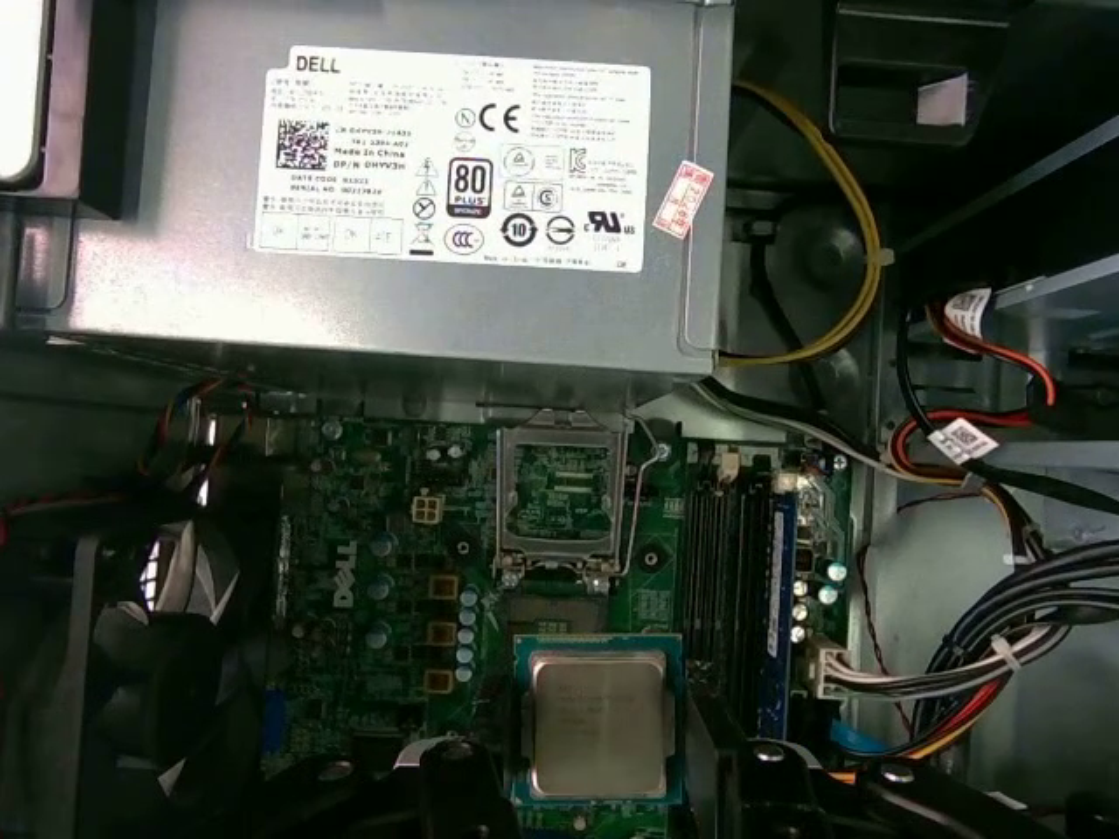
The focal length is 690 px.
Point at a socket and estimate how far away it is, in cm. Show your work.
Pixel: (560, 499)
Opposite edges: (561, 429), (561, 560)
Apparent size = 560 − 429 = 131 px
True size ≈ 5.2 cm
Depth = focal length × true size / apparent size = 690 × 5.2 / 131 = 27.4 cm
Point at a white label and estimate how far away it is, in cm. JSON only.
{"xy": [420, 175], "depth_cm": 13.8}
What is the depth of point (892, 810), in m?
0.099
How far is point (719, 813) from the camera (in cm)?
10.9
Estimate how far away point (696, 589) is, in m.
0.278
